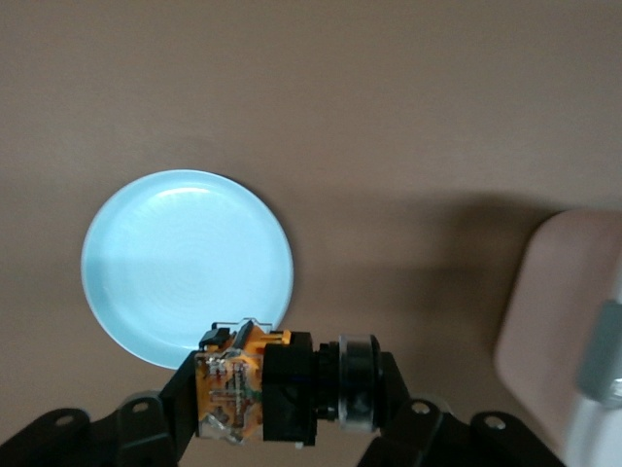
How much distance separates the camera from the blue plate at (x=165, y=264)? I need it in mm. 347 mm
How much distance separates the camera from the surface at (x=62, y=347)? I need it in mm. 359 mm
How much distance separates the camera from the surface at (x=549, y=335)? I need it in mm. 309 mm
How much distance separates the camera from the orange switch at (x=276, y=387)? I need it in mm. 128 mm
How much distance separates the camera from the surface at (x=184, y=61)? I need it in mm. 329 mm
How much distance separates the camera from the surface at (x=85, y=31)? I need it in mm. 318 mm
